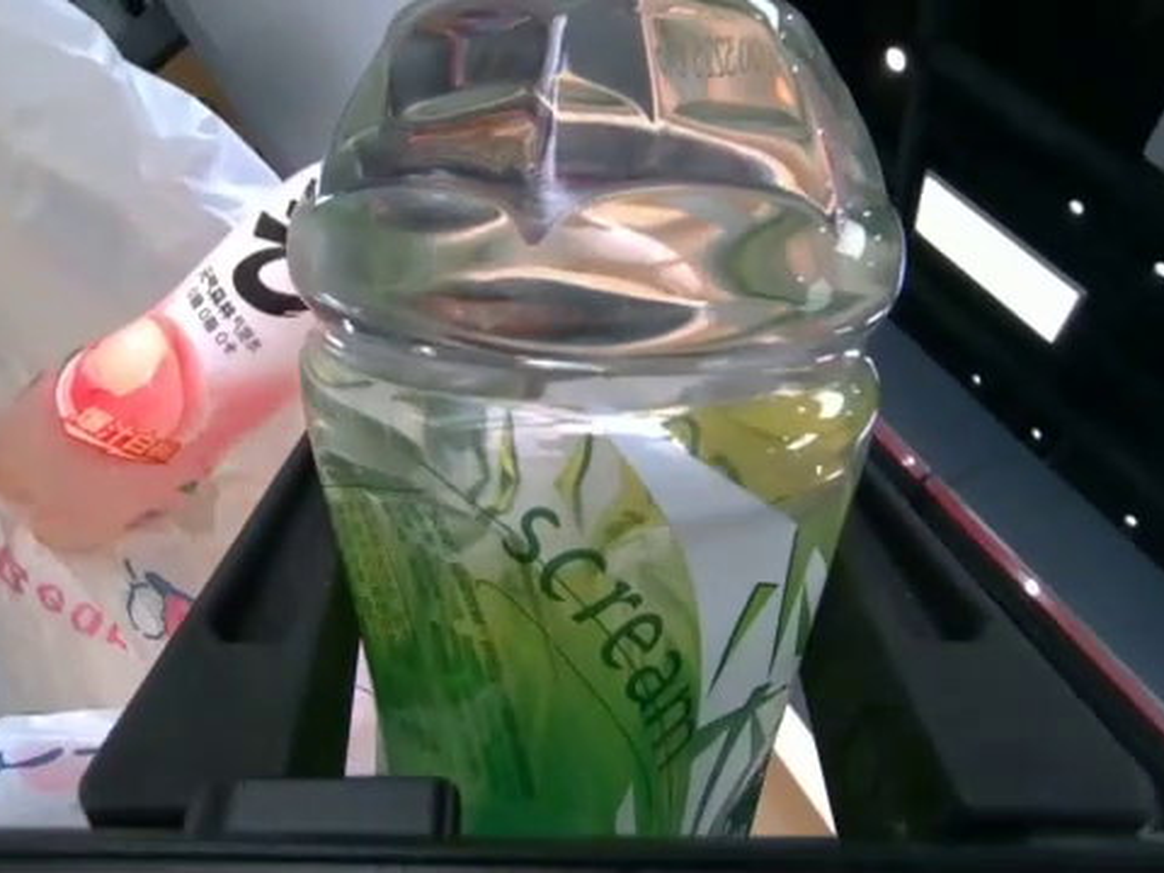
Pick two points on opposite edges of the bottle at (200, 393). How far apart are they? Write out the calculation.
Actual size ≈ 5.1 cm
Opposite edges: (141, 318), (236, 438)
Apparent size = sqrt((236 - 141)^2 + (438 - 318)^2) = 153 px
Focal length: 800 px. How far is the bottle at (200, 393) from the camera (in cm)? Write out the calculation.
Distance from the camera = focal length * actual size / apparent size = 800 * 5.1 / 153 = 26.7 cm
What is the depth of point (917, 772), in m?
0.070
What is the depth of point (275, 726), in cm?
6.9
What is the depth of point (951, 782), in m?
0.065
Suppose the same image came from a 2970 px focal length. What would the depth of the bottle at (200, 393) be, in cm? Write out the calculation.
Distance from the camera = focal length * actual size / apparent size = 2970 * 5.1 / 153 = 99.0 cm
